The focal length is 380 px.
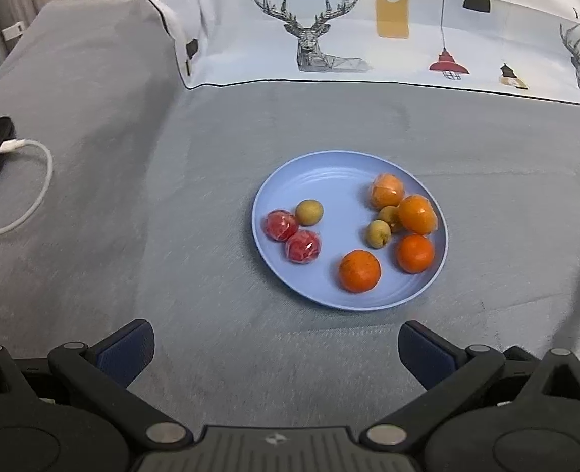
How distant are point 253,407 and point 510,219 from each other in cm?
36.6

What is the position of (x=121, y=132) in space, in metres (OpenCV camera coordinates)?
(-0.173, -0.107, 0.351)

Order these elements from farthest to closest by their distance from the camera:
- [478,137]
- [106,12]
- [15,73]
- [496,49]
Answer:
1. [496,49]
2. [478,137]
3. [106,12]
4. [15,73]

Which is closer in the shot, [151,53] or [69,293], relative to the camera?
[69,293]

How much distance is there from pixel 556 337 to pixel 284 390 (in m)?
0.287

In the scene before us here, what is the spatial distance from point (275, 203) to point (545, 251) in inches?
13.12

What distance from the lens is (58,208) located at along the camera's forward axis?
25.3cm

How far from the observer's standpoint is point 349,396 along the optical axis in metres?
0.297

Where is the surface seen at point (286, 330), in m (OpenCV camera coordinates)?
(-0.003, 0.085, 0.330)

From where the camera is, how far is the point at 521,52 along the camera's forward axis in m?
0.602

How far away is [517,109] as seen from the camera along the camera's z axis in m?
0.547

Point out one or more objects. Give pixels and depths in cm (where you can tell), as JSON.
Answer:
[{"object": "white cable", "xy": [47, 178]}, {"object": "light blue plate", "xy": [315, 169], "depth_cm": 43.1}]

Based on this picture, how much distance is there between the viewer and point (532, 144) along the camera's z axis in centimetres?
49.6

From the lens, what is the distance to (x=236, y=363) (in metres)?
0.310

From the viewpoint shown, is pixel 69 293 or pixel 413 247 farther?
pixel 413 247

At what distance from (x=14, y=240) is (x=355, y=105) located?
18.69 inches

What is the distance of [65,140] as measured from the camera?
272 millimetres

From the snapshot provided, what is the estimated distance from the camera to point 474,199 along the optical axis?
42.9cm
